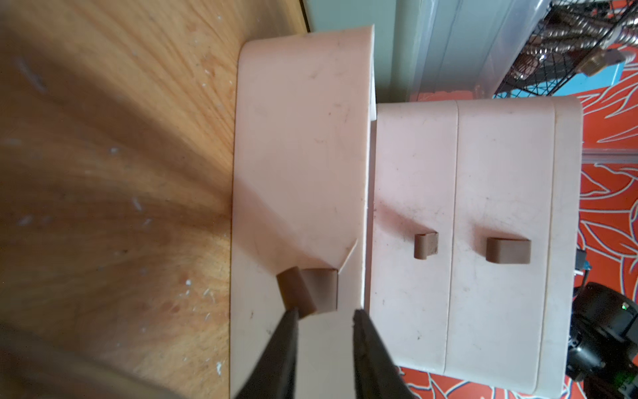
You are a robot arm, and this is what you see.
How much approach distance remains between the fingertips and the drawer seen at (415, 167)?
0.148 m

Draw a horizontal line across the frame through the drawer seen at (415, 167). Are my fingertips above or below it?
below

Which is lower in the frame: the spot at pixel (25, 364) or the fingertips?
the spot at pixel (25, 364)

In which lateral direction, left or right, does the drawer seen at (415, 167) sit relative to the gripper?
right

